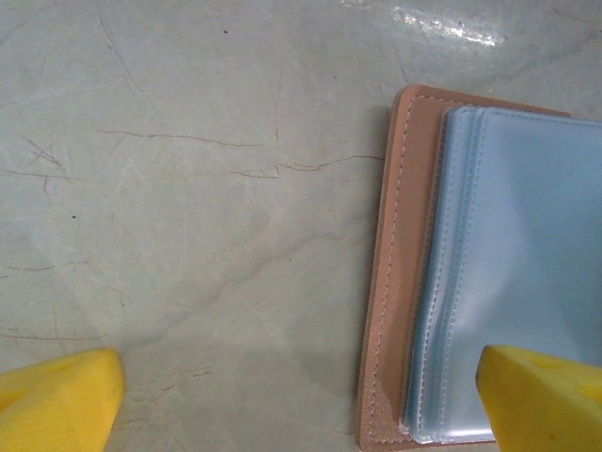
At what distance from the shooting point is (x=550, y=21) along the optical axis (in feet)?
0.369

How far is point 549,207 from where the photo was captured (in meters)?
0.103

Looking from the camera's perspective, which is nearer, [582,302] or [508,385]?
[508,385]

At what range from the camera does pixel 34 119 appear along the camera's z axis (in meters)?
0.085

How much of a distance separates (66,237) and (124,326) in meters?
0.026

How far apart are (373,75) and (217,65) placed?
0.042 meters

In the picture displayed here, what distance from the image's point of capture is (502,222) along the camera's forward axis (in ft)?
0.331

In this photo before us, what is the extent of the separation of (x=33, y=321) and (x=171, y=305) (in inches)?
1.27

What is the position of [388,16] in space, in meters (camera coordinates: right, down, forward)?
(0.025, -0.058, 0.101)

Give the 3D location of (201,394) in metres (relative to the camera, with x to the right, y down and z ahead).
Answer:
(-0.025, 0.045, 0.099)

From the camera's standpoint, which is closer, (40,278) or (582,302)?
(40,278)

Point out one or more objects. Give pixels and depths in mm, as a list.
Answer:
- glossy marble-look table [188,235]: 95 mm

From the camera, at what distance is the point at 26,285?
88 millimetres

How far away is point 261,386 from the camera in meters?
0.103

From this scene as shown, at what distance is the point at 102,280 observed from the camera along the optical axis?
9.1 cm

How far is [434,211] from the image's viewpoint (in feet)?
0.332

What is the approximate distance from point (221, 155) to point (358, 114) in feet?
0.129
